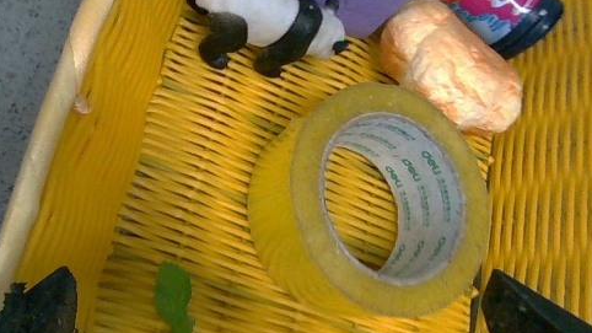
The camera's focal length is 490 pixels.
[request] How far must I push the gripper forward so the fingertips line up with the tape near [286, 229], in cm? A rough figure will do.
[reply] Looks like 10 cm.
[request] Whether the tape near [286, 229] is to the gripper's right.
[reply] Yes
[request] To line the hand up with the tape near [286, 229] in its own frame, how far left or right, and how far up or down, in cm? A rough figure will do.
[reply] The gripper should go 1 cm right and 5 cm down.
